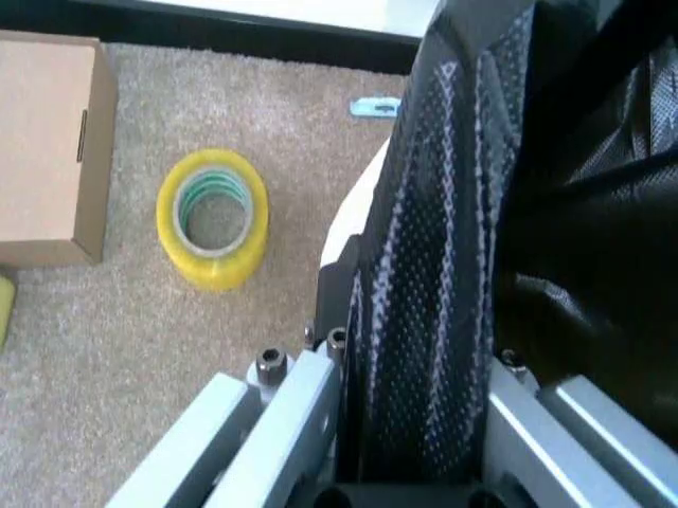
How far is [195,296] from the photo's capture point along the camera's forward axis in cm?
39.4

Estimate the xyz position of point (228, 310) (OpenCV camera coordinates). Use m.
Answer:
(-0.128, 0.048, 0.398)

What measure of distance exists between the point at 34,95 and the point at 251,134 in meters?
0.232

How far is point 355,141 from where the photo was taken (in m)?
0.501

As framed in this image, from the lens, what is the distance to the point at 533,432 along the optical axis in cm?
6.8

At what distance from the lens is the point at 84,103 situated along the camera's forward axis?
37.0cm

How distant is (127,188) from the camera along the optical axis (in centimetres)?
41.2

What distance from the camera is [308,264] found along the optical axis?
435 mm

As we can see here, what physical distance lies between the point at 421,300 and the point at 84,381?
15.63 inches

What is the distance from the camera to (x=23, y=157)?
0.338 m

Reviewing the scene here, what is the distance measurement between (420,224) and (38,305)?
17.24 inches

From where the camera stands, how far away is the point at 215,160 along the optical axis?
1.317 ft

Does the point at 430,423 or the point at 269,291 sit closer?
the point at 430,423

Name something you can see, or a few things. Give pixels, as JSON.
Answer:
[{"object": "bag", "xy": [592, 212]}]

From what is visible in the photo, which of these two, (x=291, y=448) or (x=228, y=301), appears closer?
(x=291, y=448)

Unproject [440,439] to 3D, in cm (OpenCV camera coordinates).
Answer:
(2.3, 3.2, 7.9)

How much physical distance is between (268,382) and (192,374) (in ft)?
1.049

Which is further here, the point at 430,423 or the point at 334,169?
the point at 334,169
